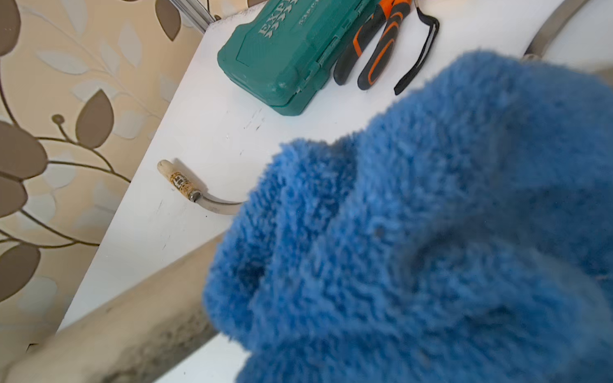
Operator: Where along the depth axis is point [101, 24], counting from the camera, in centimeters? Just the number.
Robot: 56.1
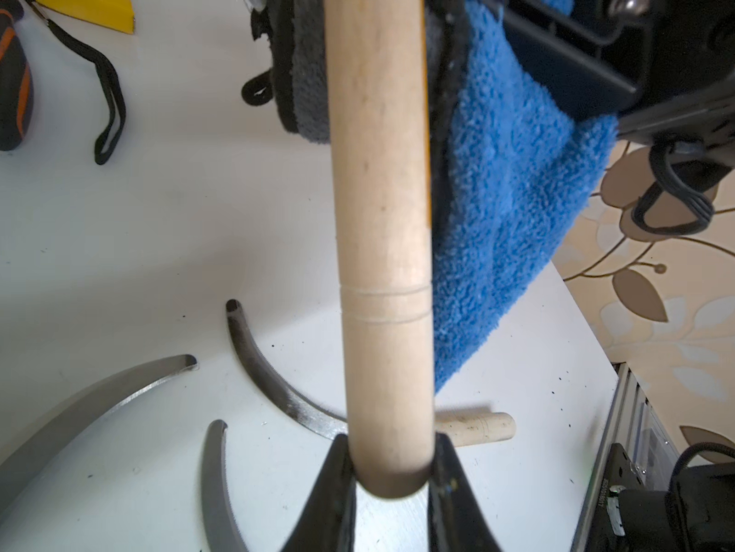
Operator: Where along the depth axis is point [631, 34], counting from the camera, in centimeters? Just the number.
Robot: 9.3
